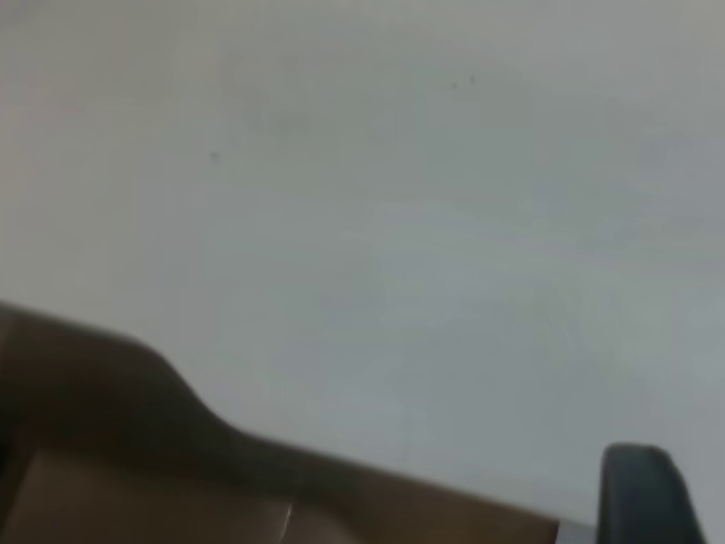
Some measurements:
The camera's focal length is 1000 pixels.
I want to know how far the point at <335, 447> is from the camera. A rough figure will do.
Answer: ~41 cm.
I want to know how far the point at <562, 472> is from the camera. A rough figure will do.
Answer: ~40 cm.
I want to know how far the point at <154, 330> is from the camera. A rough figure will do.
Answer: ~43 cm.
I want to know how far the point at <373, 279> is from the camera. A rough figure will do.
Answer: ~43 cm.
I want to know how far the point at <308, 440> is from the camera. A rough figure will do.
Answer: ~41 cm.
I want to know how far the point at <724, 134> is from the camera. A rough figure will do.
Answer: ~43 cm.
